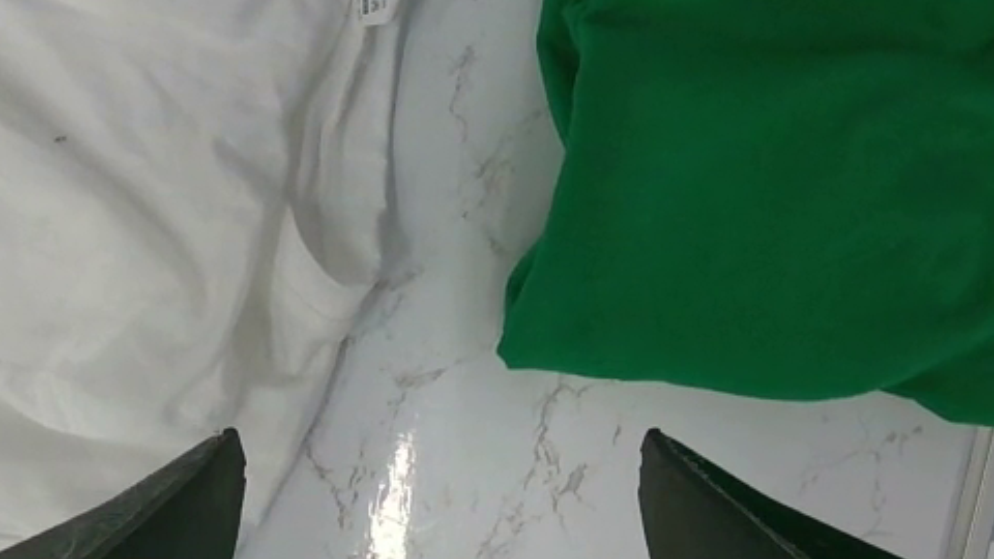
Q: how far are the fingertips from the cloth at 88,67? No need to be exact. approx 17 centimeters
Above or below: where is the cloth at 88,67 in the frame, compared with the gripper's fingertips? above
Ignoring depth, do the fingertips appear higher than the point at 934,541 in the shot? yes
